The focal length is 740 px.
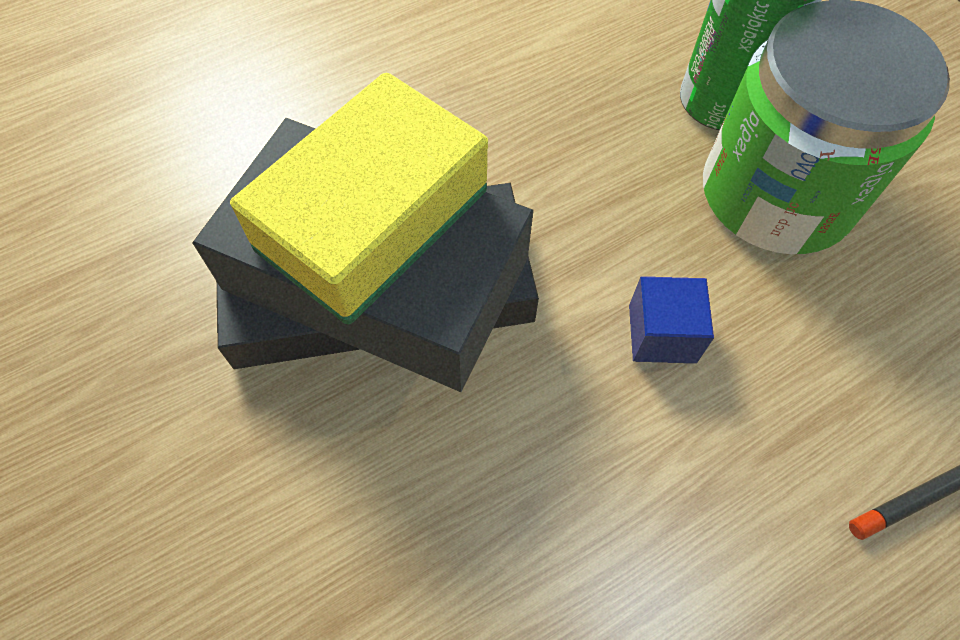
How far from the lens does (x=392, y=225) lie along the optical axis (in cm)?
28.5

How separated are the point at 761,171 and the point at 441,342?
0.184 m

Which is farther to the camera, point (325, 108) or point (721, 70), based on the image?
point (325, 108)

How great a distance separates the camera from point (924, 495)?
0.338m

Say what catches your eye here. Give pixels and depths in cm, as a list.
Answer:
- cube [670, 320]: 35.2 cm

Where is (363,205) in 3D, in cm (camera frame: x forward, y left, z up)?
(28.8, 4.6, 4.5)

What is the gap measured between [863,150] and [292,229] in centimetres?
25.2

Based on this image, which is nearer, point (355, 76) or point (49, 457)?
point (49, 457)

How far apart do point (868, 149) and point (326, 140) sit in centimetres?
23.9

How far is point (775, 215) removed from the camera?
0.376 m

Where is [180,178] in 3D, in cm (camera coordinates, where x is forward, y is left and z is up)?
(42.8, 17.4, 8.2)

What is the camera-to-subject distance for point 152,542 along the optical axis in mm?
336

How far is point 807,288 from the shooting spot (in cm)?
39.7

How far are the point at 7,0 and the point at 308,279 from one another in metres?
0.376

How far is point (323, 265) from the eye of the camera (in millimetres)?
276

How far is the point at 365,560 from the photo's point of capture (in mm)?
333

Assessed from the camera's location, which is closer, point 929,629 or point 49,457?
point 929,629

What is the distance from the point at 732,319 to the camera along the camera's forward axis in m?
0.389
